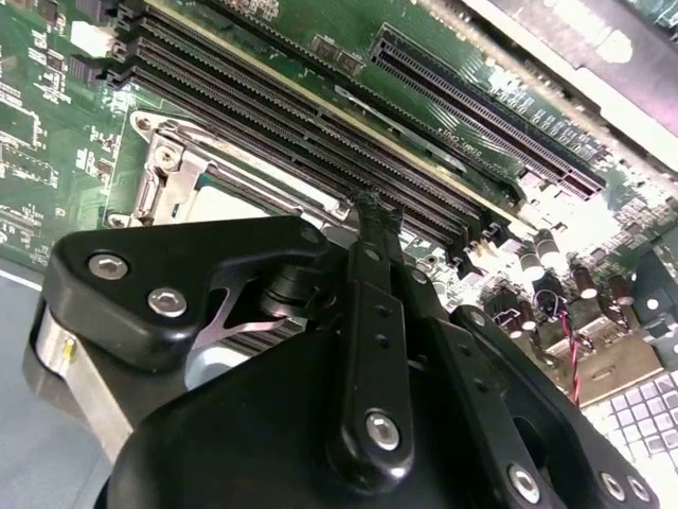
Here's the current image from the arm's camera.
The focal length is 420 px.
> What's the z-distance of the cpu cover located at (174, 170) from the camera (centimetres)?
15.9 centimetres
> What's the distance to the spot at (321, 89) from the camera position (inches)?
5.3 inches
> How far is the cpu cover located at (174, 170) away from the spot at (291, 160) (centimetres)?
4.6 centimetres
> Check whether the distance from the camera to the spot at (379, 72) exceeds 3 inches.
Yes
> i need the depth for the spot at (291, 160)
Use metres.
0.153 metres
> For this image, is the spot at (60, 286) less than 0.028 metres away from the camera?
No
